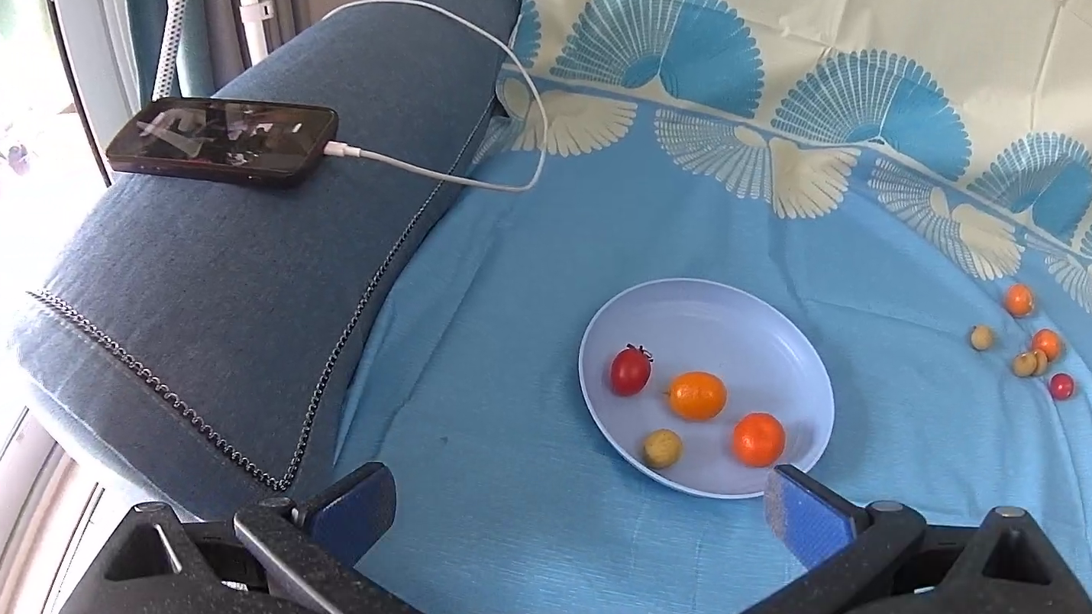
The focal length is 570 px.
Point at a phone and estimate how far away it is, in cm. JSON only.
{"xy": [224, 140], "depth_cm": 28.2}
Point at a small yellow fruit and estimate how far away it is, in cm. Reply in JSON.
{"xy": [663, 448], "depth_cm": 35.6}
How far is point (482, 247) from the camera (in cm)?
48.1
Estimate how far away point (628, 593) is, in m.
0.31
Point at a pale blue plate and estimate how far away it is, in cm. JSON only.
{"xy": [791, 349], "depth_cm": 43.5}
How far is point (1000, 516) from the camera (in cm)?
7.8
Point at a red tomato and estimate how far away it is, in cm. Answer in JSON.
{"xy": [631, 370], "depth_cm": 39.1}
